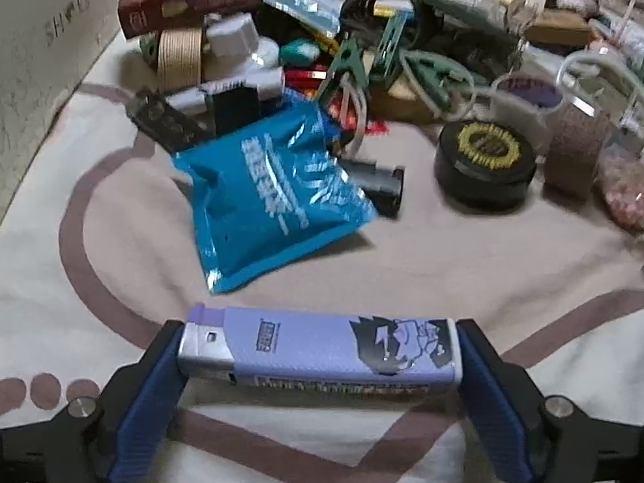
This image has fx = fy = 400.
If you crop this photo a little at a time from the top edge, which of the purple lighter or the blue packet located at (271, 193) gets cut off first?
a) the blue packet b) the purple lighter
a
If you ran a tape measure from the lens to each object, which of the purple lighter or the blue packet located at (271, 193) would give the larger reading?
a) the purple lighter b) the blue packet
b
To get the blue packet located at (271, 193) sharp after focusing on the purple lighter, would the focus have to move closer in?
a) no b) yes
a
